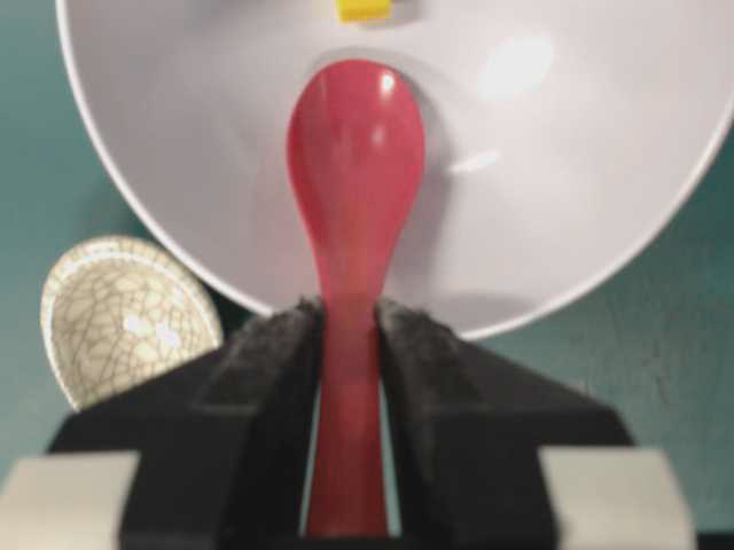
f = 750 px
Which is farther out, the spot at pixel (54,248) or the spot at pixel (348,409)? spot at pixel (54,248)
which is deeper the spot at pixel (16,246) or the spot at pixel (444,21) spot at pixel (16,246)
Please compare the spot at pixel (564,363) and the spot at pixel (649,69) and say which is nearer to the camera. spot at pixel (649,69)
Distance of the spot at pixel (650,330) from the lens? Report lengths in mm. 245
